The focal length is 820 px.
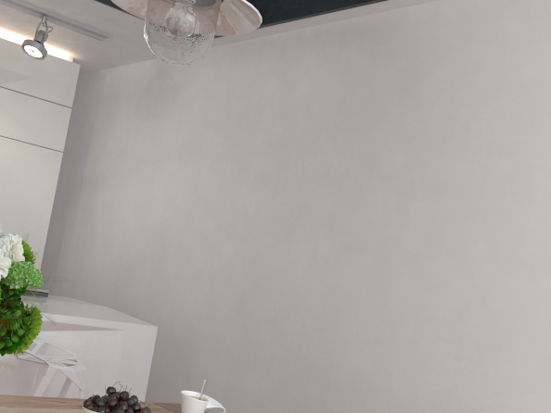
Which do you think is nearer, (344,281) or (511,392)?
(511,392)

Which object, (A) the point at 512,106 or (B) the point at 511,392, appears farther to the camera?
(A) the point at 512,106

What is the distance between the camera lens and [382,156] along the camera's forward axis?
12.1 ft

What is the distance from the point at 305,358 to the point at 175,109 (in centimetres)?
200

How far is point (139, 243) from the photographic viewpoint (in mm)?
5129

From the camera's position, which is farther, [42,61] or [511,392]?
[42,61]

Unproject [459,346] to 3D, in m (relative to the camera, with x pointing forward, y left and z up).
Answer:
(3.17, -0.71, -0.55)

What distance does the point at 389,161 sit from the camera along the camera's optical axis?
144 inches

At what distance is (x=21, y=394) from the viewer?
351 centimetres

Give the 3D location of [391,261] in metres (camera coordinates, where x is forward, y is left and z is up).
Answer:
(3.52, -0.50, -0.24)

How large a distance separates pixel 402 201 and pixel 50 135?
2913mm

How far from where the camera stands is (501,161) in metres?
3.20

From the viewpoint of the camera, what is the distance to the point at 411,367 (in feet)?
10.9

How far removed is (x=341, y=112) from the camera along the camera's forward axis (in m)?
3.96

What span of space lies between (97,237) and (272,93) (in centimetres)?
184

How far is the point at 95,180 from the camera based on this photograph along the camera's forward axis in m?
5.74

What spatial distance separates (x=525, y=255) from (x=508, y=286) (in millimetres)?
134

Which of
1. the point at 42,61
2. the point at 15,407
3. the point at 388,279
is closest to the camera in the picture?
the point at 15,407

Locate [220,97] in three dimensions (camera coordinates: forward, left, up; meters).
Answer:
(4.77, 0.32, 0.63)

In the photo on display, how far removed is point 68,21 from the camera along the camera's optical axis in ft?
16.0

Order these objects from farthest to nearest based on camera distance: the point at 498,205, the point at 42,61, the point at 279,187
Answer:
the point at 42,61, the point at 279,187, the point at 498,205

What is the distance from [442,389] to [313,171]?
4.28 feet

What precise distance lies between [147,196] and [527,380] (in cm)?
290
